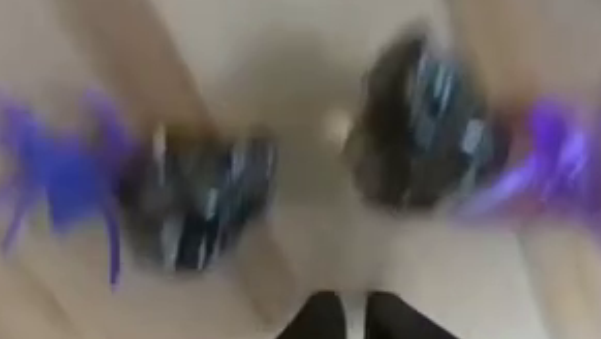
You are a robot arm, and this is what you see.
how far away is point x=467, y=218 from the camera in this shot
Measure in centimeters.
9.9
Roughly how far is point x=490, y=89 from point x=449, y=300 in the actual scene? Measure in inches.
1.4
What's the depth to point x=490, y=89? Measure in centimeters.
9.0
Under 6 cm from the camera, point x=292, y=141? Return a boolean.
False
